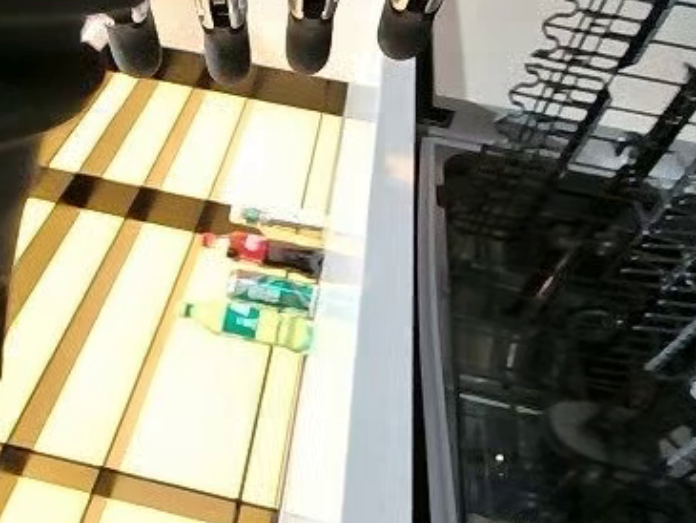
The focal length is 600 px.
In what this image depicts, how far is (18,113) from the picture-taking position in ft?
0.170

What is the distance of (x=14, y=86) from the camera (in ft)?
0.168

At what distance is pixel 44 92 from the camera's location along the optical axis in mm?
54

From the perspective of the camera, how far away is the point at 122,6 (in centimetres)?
5.9

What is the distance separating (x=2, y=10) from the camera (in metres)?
0.047
